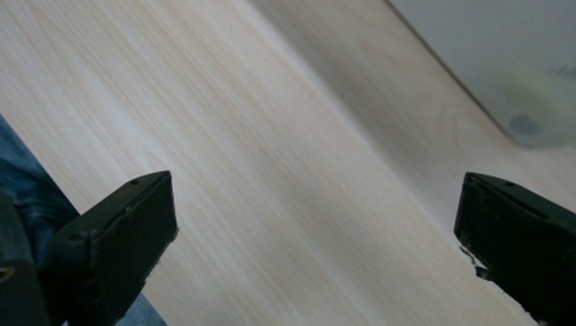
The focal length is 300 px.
The estimated depth of the surface at (420, 69) from the camera is 22.2 centimeters.
The surface at (438, 41) appears at a camera distance of 20.7 centimeters.
The depth at the surface at (174, 295) is 20.6 centimeters.
The picture puts the surface at (434, 277) at a depth of 20.8 centimeters.
The estimated depth of the surface at (419, 257) from the camera is 21.0 centimeters.
